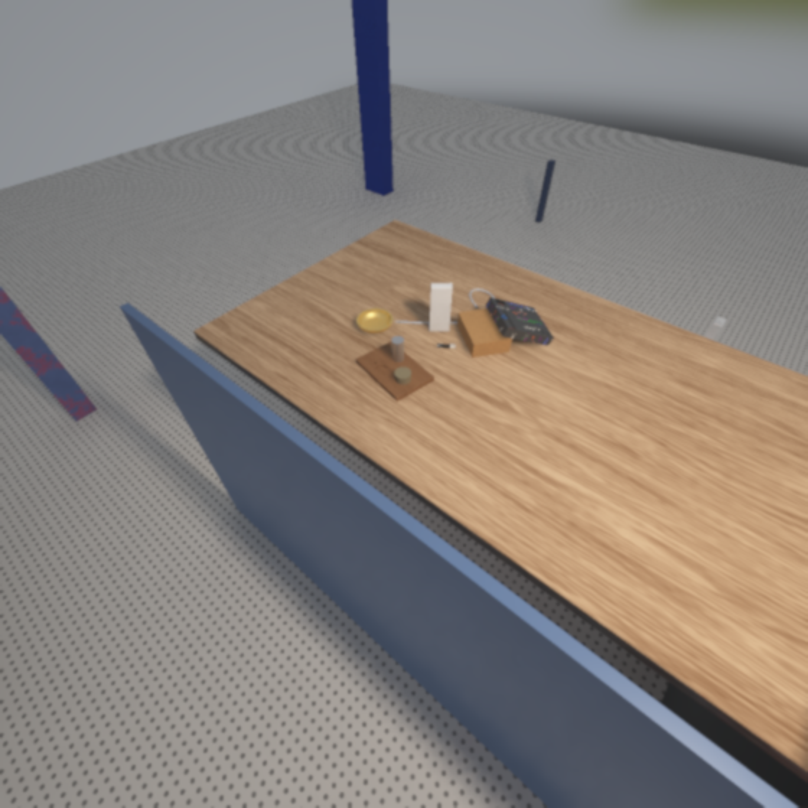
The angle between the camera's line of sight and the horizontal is 48°.
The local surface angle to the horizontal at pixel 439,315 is 90°.
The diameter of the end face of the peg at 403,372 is 38 millimetres.
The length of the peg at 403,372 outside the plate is 19 millimetres.
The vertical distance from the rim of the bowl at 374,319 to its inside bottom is 18 millimetres.
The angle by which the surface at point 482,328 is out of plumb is 90°.
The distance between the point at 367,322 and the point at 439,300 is 204 millimetres.
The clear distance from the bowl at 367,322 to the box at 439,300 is 94 millimetres.
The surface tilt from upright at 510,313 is 69°.
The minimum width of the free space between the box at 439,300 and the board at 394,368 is 105 millimetres.
